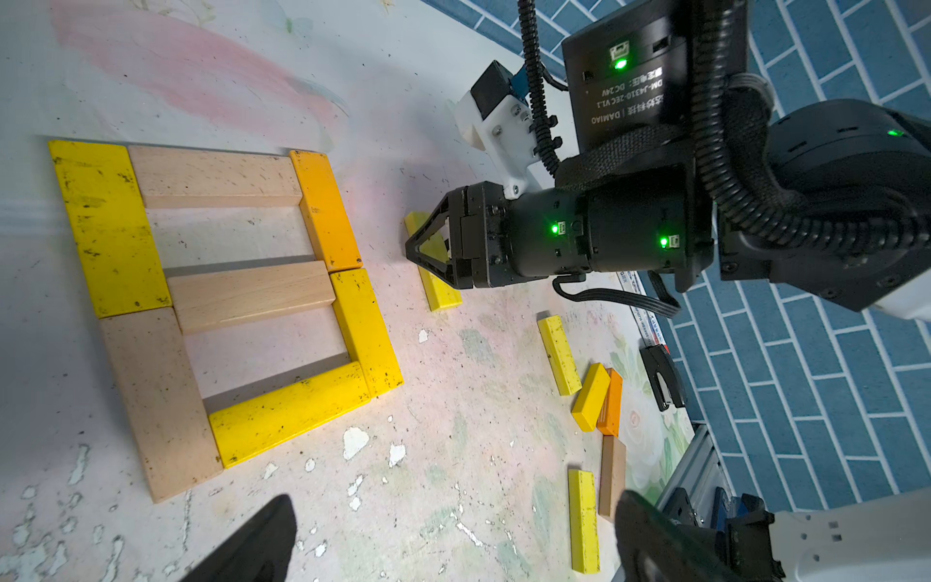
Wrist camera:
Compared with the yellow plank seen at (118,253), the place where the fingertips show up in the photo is lower.
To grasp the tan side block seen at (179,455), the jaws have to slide left.
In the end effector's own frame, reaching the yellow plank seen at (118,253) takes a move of 17.5 centimetres left, 3.7 centimetres up and 10.3 centimetres forward.
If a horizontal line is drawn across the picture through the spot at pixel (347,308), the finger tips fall below it.
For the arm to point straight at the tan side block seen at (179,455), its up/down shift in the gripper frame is 4.7 centimetres down.
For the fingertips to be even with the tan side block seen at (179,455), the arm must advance 5.4 centimetres.
